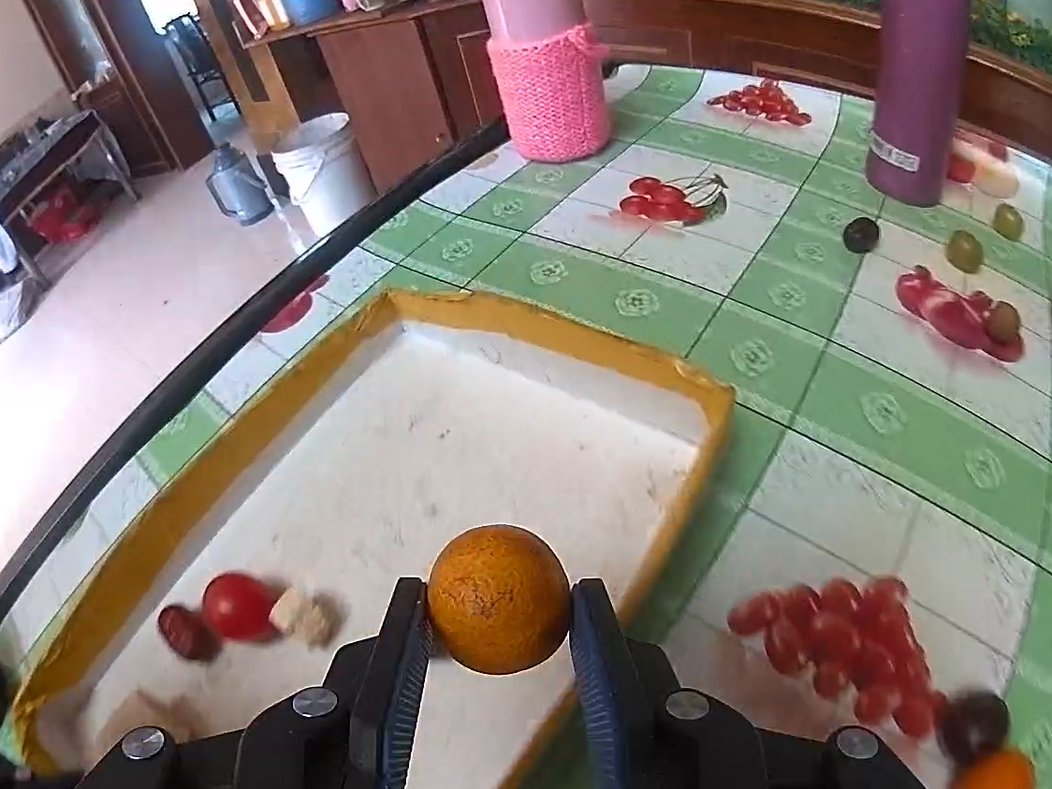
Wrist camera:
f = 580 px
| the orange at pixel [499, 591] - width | 2.9cm |
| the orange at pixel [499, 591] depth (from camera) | 11.0cm |
